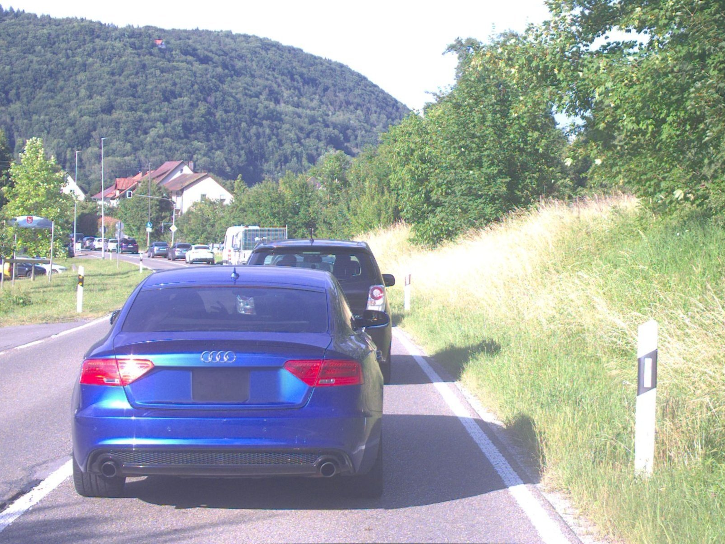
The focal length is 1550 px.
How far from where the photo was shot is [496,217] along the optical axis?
56582mm

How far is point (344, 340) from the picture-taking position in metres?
8.70

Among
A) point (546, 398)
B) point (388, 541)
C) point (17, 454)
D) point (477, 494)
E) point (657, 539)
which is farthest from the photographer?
point (546, 398)

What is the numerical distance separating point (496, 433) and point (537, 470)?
6.38 ft

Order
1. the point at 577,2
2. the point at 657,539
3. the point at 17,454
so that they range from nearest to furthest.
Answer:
the point at 657,539, the point at 17,454, the point at 577,2

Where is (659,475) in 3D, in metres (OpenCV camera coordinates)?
(1.79, 1.22, 9.36)

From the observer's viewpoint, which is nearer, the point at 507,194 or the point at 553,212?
the point at 553,212

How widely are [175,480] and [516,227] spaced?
4215cm

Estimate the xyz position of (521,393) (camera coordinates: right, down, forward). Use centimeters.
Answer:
(148, 112, 1443)

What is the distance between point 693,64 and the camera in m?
23.6

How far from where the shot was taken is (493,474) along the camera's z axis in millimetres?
10526

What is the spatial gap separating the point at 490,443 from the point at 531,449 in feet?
1.26

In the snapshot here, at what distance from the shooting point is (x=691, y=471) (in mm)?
9539

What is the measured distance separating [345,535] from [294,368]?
36.3 inches

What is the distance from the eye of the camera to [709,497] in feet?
28.0

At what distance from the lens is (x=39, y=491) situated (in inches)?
375

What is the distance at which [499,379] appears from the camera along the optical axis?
1623 cm

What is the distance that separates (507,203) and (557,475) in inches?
1850

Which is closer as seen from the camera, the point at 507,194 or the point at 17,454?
the point at 17,454

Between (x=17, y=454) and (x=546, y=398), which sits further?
(x=546, y=398)

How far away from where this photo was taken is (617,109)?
28.5 m

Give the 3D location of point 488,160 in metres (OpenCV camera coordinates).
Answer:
(4.69, -4.10, 57.61)

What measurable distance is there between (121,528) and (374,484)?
4.83ft
